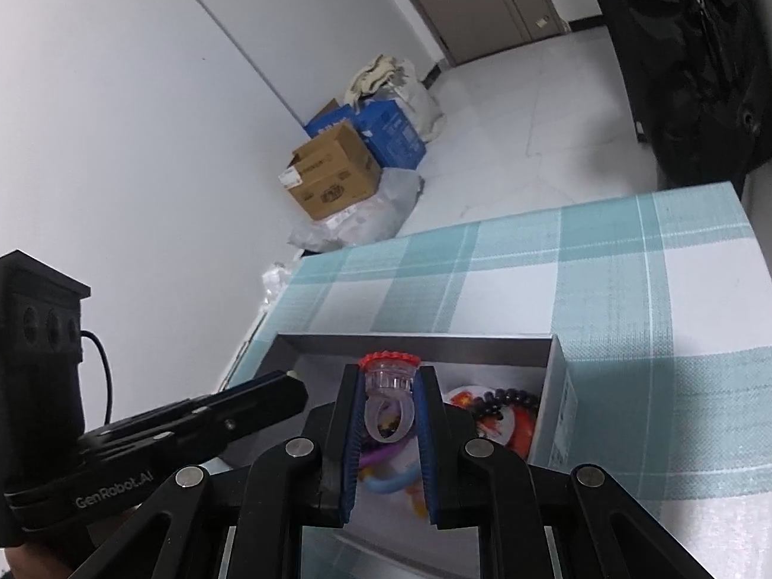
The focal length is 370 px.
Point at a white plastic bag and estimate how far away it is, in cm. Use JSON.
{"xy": [375, 219], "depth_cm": 110.4}
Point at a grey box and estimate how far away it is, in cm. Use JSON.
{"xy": [385, 526], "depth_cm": 16.6}
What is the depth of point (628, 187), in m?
0.759
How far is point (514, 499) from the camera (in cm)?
6.0
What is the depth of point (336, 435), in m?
0.083
